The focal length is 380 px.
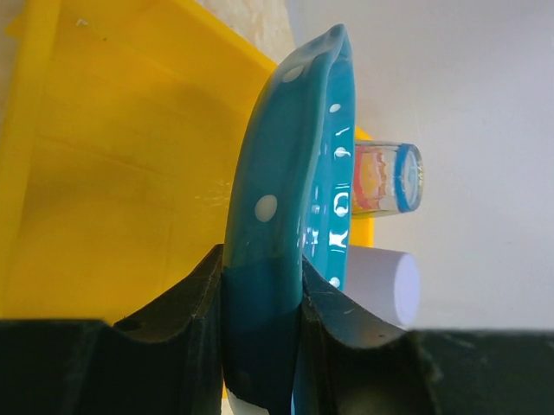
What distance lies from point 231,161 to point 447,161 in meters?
0.24

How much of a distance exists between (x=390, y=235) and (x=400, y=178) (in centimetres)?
17.2

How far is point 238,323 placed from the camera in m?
0.10

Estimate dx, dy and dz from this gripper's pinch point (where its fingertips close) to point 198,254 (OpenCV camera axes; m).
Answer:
(-0.056, 0.019, 0.154)

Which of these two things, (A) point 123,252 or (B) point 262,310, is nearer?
(B) point 262,310

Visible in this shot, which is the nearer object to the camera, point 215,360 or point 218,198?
point 215,360

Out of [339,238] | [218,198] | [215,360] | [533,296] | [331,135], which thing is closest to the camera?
[215,360]

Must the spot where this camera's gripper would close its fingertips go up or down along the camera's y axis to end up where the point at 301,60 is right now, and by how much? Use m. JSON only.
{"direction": "up", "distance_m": 0.070}

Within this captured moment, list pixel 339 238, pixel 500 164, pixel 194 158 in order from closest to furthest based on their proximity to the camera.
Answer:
pixel 339 238 < pixel 194 158 < pixel 500 164

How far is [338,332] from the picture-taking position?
0.07 m

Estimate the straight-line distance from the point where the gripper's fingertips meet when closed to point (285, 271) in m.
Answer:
0.05

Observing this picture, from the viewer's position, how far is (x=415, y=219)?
460 mm

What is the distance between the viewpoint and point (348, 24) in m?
0.41

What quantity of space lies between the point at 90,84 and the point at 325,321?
0.23m

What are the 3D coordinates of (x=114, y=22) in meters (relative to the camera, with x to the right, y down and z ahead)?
(-0.103, -0.118, 0.231)

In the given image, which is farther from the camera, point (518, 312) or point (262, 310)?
point (518, 312)

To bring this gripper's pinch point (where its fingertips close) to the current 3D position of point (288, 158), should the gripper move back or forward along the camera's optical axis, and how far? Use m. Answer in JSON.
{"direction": "back", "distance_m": 0.042}

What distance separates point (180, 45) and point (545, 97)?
32.6 cm

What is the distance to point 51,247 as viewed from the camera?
21.1 cm

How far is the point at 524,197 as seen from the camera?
39.1cm

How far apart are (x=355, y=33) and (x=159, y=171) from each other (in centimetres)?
27.5

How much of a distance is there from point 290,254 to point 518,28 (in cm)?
36.3

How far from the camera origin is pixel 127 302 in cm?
25.0

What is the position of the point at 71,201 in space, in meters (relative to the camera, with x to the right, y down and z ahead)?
(-0.127, -0.003, 0.222)

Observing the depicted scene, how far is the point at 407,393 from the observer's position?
37mm

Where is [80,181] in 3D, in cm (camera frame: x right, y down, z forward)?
(-12.3, -1.6, 22.6)

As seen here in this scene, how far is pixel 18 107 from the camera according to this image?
0.15 metres
